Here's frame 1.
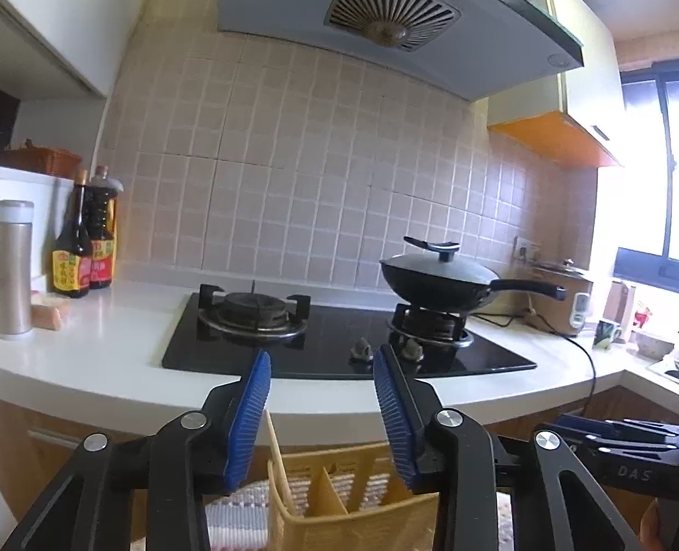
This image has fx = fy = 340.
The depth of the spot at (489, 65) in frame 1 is 0.77 m.
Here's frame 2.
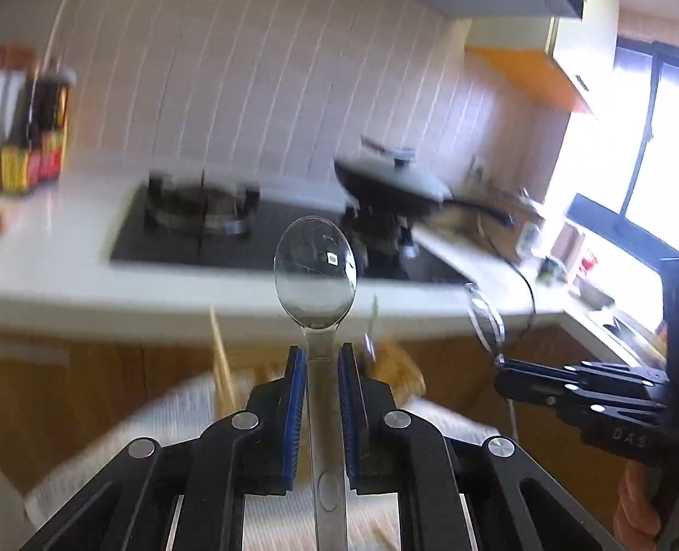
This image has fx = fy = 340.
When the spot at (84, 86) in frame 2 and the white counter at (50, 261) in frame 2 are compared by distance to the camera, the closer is the white counter at (50, 261) in frame 2.
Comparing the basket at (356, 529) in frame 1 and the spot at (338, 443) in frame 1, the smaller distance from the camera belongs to the basket at (356, 529) in frame 1.
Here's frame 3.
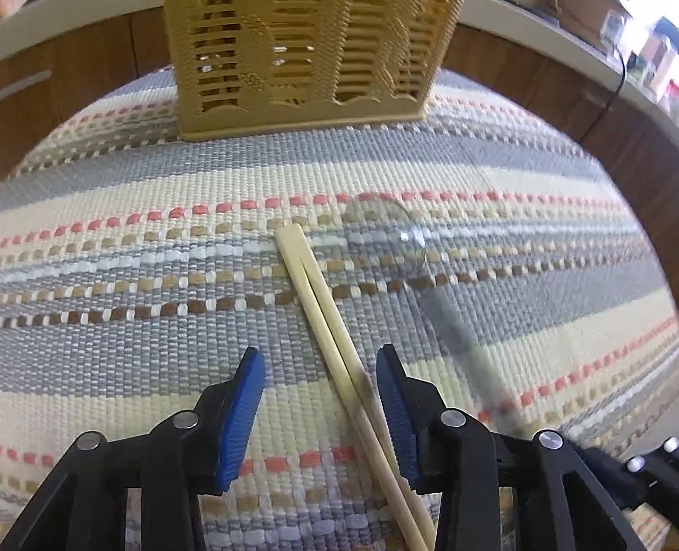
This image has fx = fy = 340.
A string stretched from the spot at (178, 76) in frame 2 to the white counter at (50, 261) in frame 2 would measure 0.60 m.
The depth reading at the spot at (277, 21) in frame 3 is 0.14 m.
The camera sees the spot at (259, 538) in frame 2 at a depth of 0.24 m.
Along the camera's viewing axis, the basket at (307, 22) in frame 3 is 0.14 m out.
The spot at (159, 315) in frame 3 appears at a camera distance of 0.13 m.
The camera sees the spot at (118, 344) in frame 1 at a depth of 0.41 m.
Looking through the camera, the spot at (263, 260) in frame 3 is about 0.15 m away.
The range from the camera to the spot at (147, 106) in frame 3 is 0.21 m.
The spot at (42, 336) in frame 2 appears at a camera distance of 0.28 m.
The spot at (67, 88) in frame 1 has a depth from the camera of 0.54 m.
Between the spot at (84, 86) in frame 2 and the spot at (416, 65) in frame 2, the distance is 0.98 m.
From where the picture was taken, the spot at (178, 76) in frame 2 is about 0.67 m away.
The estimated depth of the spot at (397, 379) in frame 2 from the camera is 0.32 m.
